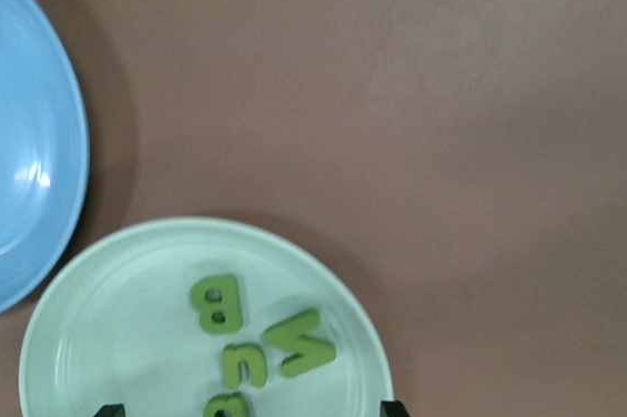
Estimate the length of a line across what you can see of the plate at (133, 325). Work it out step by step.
Physical size ≈ 19.1 cm
Opposite edges: (20, 367), (387, 367)
Apparent size = 387 - 20 = 367 px
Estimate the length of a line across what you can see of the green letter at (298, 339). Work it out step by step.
Physical size ≈ 3.0 cm
Opposite edges: (288, 319), (312, 368)
Apparent size = sqrt((312 - 288)^2 + (368 - 319)^2) = 55 px
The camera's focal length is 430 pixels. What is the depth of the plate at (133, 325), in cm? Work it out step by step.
Depth = focal length * physical size / apparent size = 430 * 19.1 / 367 = 22.4 cm
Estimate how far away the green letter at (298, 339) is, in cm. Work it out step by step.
Depth = focal length * physical size / apparent size = 430 * 3.0 / 55 = 23.5 cm
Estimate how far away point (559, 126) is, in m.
0.208
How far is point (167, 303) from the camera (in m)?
0.237
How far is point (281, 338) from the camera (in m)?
0.227
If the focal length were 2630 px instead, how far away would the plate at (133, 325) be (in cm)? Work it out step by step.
Depth = focal length * physical size / apparent size = 2630 * 19.1 / 367 = 136.9 cm
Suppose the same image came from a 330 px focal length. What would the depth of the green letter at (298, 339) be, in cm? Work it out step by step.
Depth = focal length * physical size / apparent size = 330 * 3.0 / 55 = 18.0 cm
